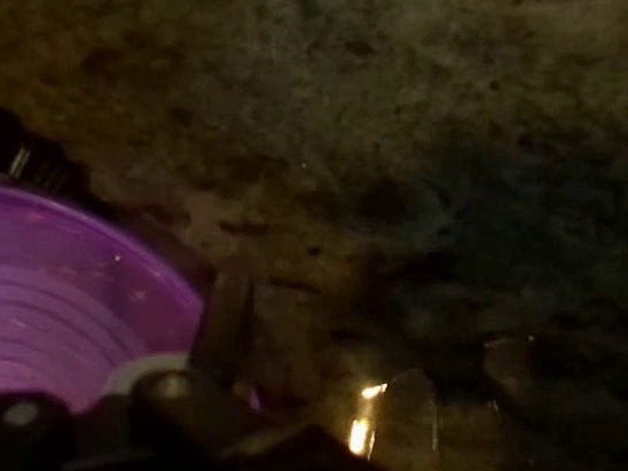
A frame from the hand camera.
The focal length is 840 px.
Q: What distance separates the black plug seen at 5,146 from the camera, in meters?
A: roughly 0.250 m
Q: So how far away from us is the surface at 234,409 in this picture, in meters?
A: roughly 0.112 m
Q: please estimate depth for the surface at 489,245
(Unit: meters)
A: roughly 0.273 m
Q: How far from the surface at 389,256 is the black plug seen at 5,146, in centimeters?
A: roughly 12.4 cm
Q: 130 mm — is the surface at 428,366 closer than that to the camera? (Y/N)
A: N
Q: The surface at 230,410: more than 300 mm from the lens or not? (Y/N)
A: N
